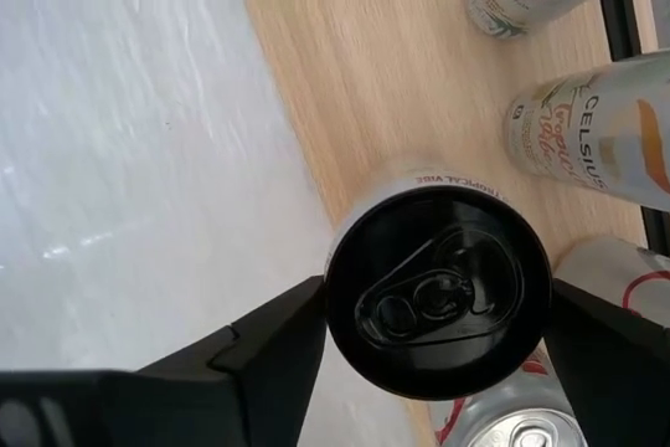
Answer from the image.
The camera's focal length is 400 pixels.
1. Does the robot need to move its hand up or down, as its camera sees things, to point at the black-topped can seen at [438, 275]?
Go up.
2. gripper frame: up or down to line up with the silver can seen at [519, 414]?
Shift down.
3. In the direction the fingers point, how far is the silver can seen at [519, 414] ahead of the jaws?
2.2 cm.
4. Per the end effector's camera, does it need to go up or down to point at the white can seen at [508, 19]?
Move up in the image.
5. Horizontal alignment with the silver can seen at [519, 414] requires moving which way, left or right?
The silver can seen at [519, 414]? right.
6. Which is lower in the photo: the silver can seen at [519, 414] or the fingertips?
In the photo, the silver can seen at [519, 414] appears lower than the fingertips.
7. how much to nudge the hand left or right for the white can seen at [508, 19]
Something like 4.6 cm to the right.
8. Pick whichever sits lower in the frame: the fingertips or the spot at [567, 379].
In the frame, the spot at [567, 379] appears lower than the fingertips.
